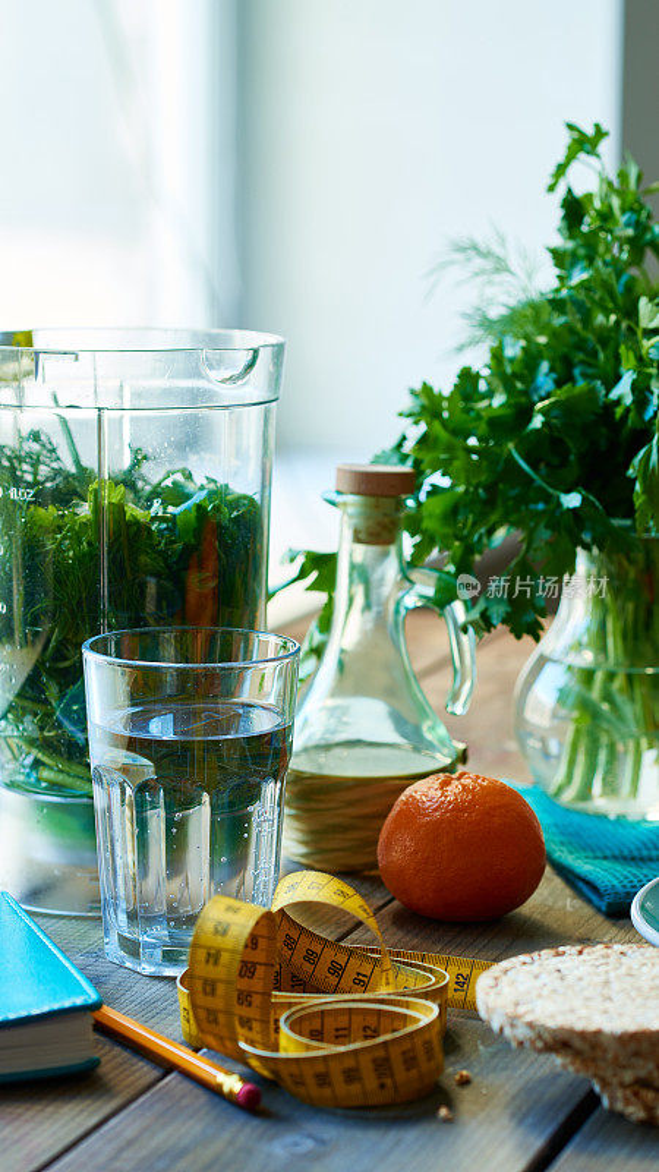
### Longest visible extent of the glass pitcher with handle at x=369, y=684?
Roughly 17.8 cm

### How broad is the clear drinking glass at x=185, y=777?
Roughly 7.3 cm

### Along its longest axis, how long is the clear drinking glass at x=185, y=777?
Roughly 13.3 cm

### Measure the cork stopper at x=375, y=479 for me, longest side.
Roughly 3.3 cm

